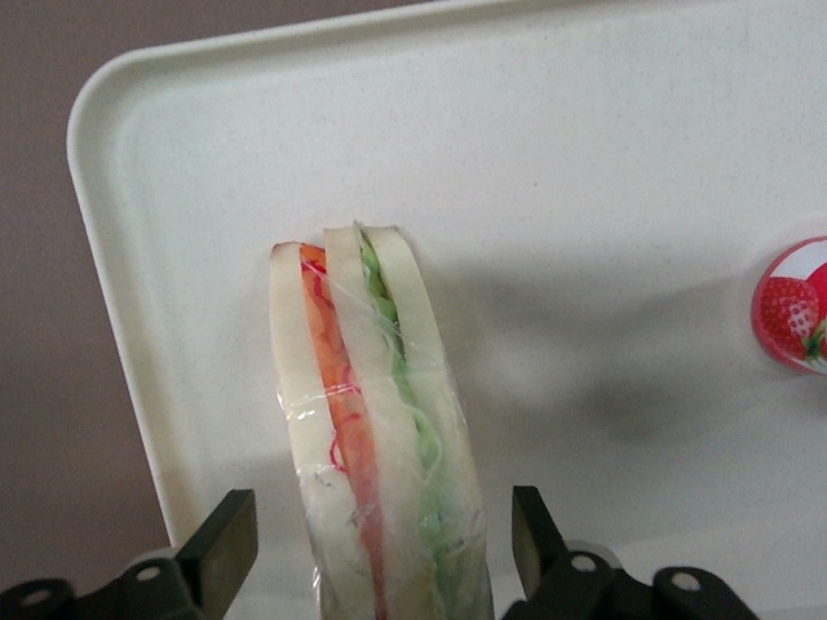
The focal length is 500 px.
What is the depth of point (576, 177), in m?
0.17
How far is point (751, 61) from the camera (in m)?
0.17
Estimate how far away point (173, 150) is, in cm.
17.6
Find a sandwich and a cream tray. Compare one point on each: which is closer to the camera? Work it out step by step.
Sandwich: pixel (375, 438), depth ≈ 12.9 cm
Cream tray: pixel (582, 155), depth ≈ 17.4 cm
Depths: 12.9 < 17.4
Answer: sandwich
